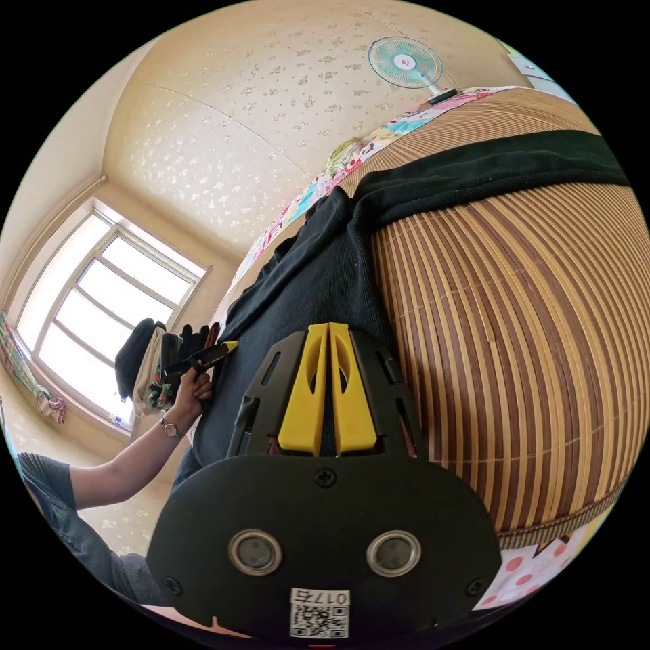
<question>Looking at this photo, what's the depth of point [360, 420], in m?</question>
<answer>around 0.066 m</answer>
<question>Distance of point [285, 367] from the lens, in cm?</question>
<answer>around 8.8 cm</answer>
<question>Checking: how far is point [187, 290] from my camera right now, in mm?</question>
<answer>around 1930 mm</answer>
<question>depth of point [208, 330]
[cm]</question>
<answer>around 84.2 cm</answer>
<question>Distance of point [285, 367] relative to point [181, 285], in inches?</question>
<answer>around 102.1 in</answer>
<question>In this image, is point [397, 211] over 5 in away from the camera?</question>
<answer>yes</answer>
